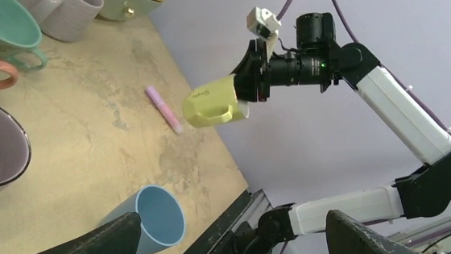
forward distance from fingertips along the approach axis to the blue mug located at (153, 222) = 5.6 in.
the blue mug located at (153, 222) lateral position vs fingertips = 4.7 in to the left.
